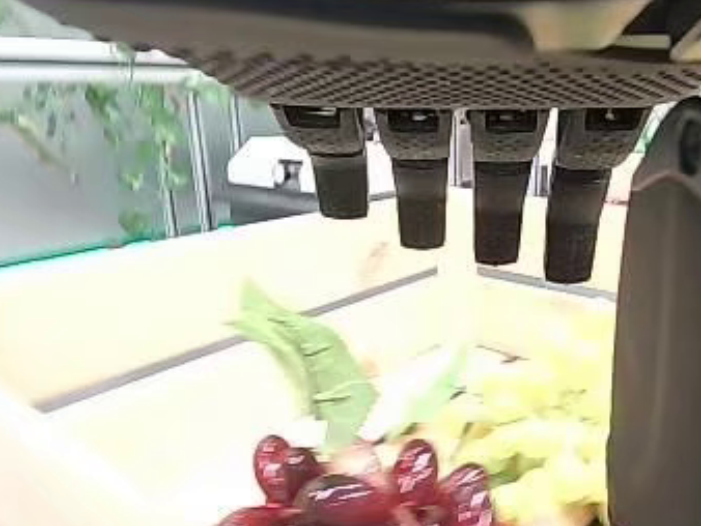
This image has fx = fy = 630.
distance camera the point at x=641, y=94
Give it in cm.
=> 6.9 centimeters
What is the true 3D distance from the point at x=641, y=94 to the point at x=648, y=462? Give it in cm.
=> 4.5 centimeters
How far back from the lens is the point at x=542, y=419? Give it in cm.
=> 29.3 centimeters
Estimate, in the real 3D scene, the distance from the point at x=482, y=435 to the point at x=345, y=508. Give it in cm.
=> 12.2 centimeters
Please verify whether the lens is less than 8 centimeters from the point at x=345, y=508.
=> no
Which is closer to where the photo was taken from, the point at x=110, y=479 or the point at x=544, y=96?
=> the point at x=544, y=96
farther from camera: the point at x=482, y=435 or the point at x=648, y=462?
=> the point at x=482, y=435
Estimate, in the real 3D scene, the distance from the point at x=110, y=479 to the point at x=544, y=96. Give it in cm.
=> 11.8 centimeters
